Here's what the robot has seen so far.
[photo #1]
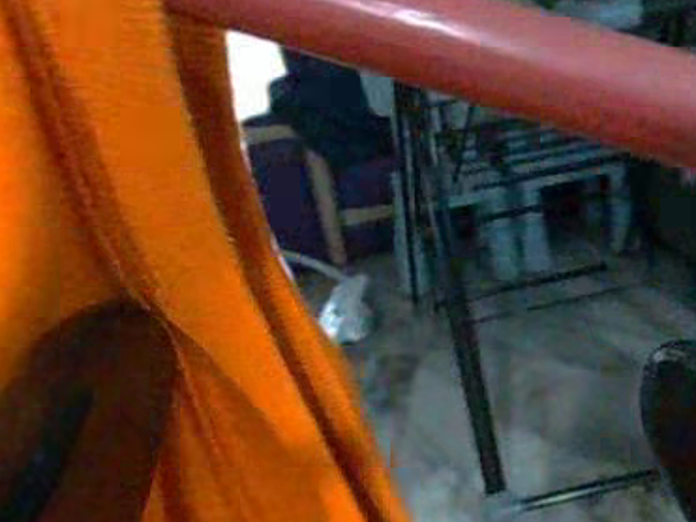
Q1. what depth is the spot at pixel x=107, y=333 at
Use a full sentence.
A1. The camera is separated from the spot at pixel x=107, y=333 by 3.4 inches.

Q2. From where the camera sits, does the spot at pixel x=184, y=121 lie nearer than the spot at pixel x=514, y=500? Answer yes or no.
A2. yes

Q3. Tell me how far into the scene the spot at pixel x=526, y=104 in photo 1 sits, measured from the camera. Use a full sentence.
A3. The spot at pixel x=526, y=104 in photo 1 lies at roughly 3.1 inches from the camera.

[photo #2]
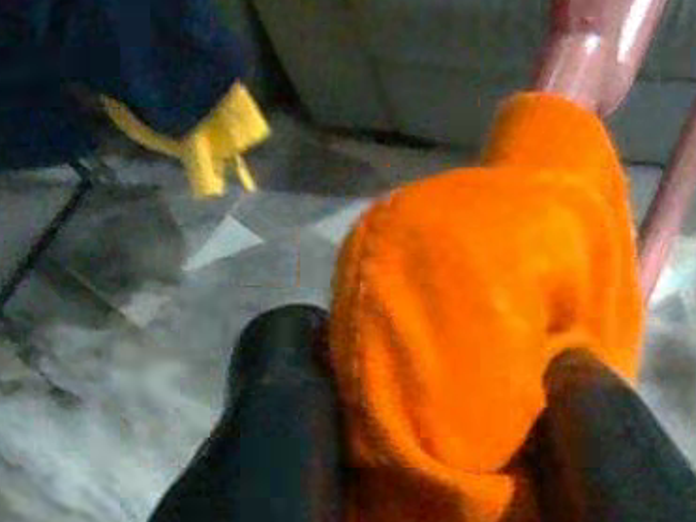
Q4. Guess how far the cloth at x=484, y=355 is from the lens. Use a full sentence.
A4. The scene depth at the cloth at x=484, y=355 is 2.8 inches.

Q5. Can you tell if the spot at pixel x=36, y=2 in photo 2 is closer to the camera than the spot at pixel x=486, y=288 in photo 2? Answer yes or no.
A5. no

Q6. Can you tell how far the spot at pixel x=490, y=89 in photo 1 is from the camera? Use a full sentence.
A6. The estimated depth of the spot at pixel x=490, y=89 in photo 1 from the camera is 3.1 inches.

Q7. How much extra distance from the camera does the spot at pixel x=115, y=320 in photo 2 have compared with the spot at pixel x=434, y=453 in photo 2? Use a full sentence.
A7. The distance from the camera to the spot at pixel x=115, y=320 in photo 2 exceeds that to the spot at pixel x=434, y=453 in photo 2 by 43.1 inches.

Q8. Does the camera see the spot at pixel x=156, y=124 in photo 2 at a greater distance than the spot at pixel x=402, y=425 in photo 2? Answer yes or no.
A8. yes

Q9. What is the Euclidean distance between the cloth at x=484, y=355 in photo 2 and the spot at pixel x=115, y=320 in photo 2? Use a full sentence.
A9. The Euclidean distance from the cloth at x=484, y=355 in photo 2 to the spot at pixel x=115, y=320 in photo 2 measures 45.6 inches.

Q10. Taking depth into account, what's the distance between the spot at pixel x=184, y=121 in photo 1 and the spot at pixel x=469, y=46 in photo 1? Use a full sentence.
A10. The straight-line distance between the spot at pixel x=184, y=121 in photo 1 and the spot at pixel x=469, y=46 in photo 1 is 1.2 inches.

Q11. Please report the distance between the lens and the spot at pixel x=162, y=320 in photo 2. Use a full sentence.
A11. The z-distance from the camera to the spot at pixel x=162, y=320 in photo 2 is 45.1 inches.

